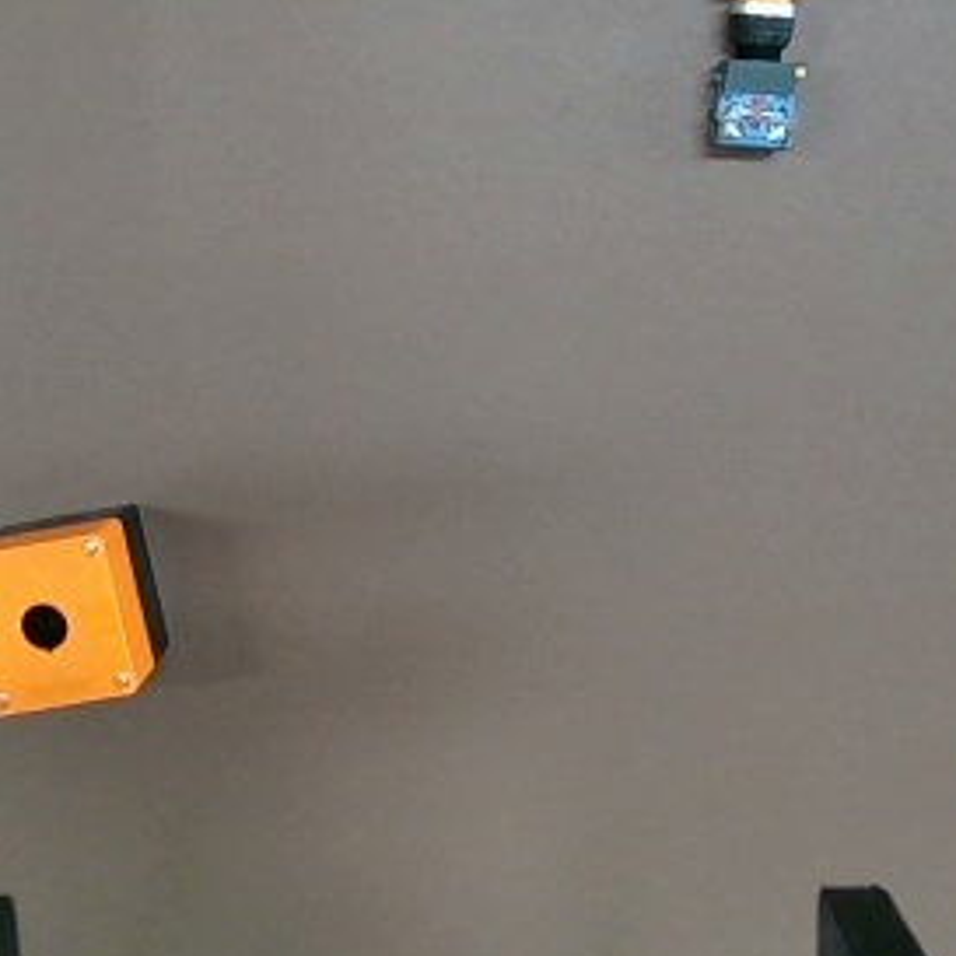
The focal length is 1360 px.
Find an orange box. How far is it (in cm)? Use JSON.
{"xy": [54, 593], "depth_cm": 61.6}
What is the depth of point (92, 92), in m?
0.640
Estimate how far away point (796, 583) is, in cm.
67.7
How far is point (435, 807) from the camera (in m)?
0.698
